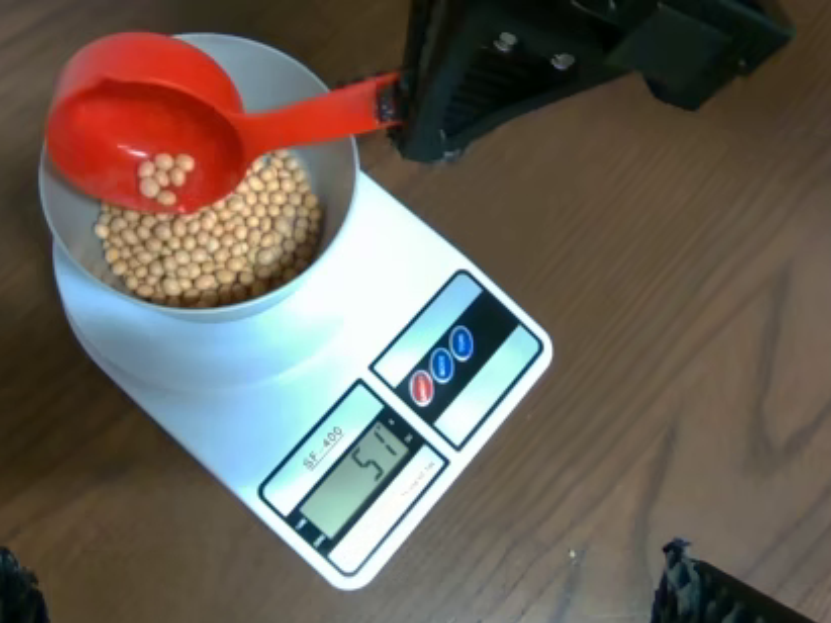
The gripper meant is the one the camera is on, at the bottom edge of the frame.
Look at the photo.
fingertip-to-scale located at column 302, row 365 lateral offset: left: 2.0 cm
the scale located at column 302, row 365 along-axis distance ahead of gripper: 19.1 cm
